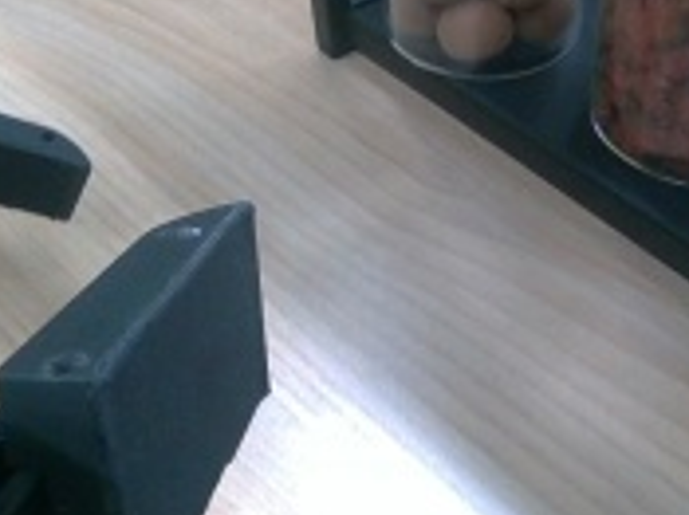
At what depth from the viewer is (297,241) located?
22.5 cm

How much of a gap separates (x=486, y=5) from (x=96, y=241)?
11.8 centimetres

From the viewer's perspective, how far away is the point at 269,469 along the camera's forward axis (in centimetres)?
18.1

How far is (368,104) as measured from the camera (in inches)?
10.32

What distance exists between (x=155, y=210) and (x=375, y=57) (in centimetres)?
8.5

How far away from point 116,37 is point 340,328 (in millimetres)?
153

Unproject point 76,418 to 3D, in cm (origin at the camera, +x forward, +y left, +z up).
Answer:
(6.8, 1.9, -1.2)

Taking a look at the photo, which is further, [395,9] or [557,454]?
[395,9]

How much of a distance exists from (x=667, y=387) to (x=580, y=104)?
88 millimetres

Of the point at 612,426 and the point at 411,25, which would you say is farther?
the point at 411,25

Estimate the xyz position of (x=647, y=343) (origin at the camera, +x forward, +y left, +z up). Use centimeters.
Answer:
(18.9, -7.0, -2.0)

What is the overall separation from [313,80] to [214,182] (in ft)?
0.17

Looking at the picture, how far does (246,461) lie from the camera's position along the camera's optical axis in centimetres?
18.3

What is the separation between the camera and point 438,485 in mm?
173

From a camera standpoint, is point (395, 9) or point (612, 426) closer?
point (612, 426)

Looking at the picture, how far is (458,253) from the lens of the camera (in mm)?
216

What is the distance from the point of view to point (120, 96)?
0.28 m

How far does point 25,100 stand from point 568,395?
19.2cm

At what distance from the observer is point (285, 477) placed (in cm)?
18.0

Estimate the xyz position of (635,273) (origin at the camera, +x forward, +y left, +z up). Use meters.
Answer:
(0.205, -0.072, -0.004)

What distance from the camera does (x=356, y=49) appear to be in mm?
279
